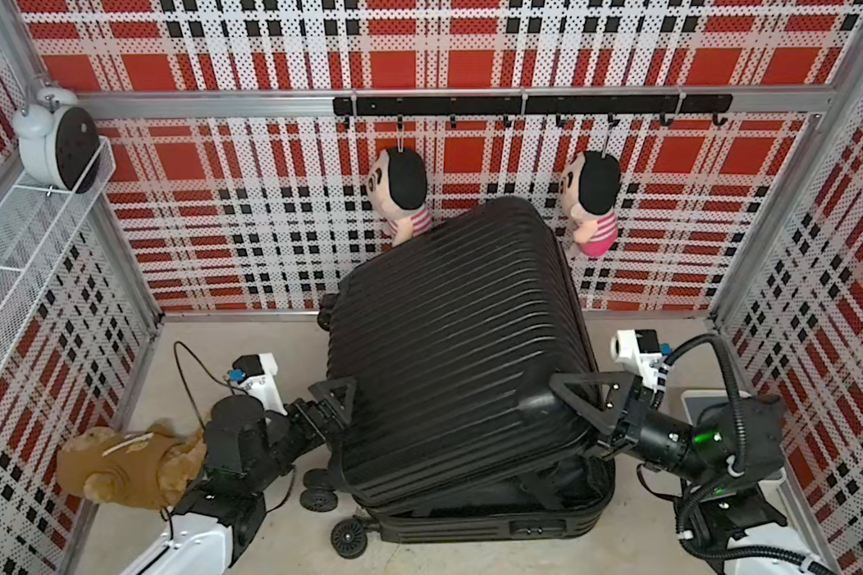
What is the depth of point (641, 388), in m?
0.619
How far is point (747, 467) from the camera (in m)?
0.548
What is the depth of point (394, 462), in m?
0.716
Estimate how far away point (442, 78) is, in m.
0.908
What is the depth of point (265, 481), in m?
0.702
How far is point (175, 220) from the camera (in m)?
1.109
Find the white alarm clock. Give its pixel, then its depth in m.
(60, 143), 0.808 m
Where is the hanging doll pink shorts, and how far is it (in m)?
(590, 182), 0.973 m
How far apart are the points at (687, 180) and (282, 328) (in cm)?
80.5
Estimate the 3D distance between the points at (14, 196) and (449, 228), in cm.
59.1
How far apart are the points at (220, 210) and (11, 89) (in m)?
0.340
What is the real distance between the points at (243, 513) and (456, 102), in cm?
65.2
